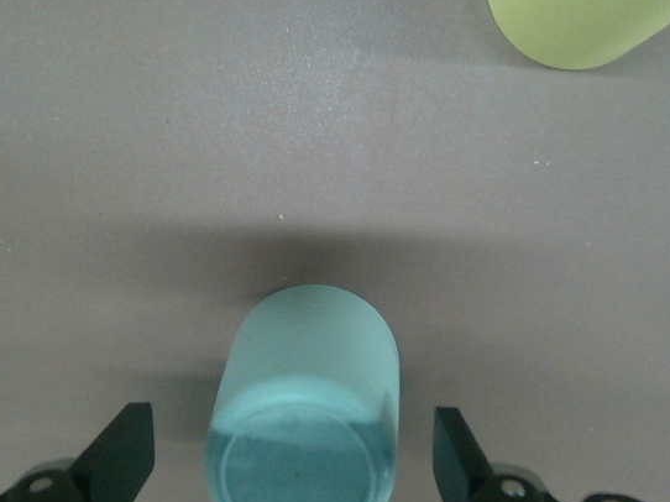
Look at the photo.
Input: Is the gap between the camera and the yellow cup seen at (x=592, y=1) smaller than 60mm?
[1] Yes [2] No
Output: [2] No
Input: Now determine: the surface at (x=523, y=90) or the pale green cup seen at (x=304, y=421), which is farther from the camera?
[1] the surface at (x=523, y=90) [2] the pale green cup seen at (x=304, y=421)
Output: [1] the surface at (x=523, y=90)
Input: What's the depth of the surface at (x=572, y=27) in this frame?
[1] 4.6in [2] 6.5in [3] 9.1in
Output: [2] 6.5in
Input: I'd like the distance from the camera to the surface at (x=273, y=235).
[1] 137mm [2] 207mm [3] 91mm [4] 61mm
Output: [2] 207mm
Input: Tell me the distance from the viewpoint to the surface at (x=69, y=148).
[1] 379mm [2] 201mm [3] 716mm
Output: [2] 201mm
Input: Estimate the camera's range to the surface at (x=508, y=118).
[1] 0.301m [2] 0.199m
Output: [2] 0.199m
